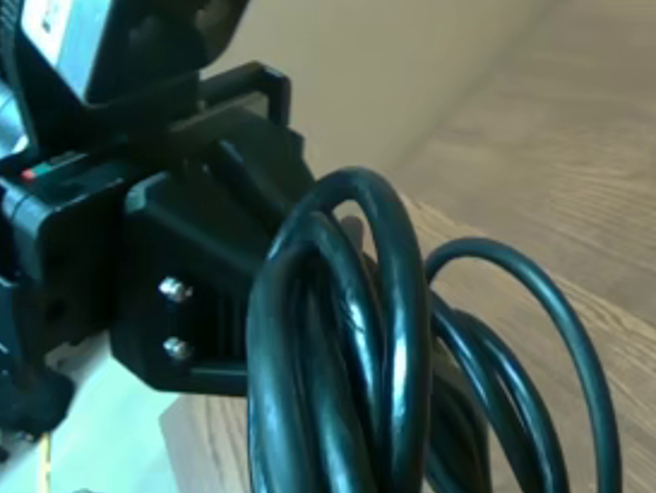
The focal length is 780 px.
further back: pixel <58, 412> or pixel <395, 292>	pixel <58, 412>
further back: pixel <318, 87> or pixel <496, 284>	pixel <318, 87>
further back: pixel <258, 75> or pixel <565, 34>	pixel <565, 34>
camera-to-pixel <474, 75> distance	107.2 centimeters
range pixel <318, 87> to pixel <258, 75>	79.0 centimeters
